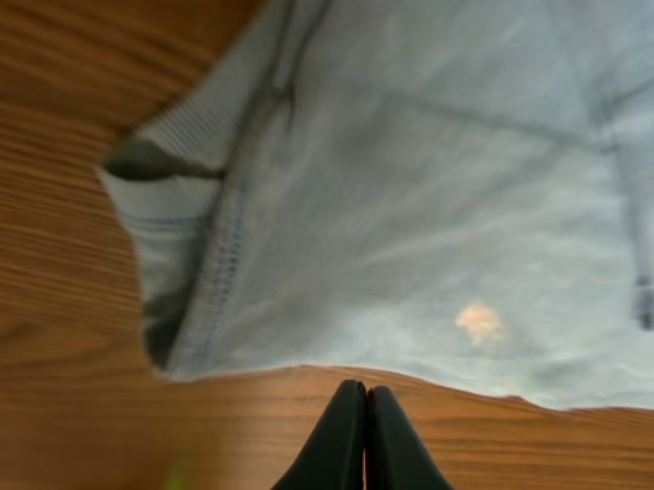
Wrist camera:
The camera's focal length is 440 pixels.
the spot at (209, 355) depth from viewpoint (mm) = 158
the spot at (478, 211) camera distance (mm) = 126
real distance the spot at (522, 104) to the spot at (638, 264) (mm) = 73
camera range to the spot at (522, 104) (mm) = 108
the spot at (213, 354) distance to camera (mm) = 157
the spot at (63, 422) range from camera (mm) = 201
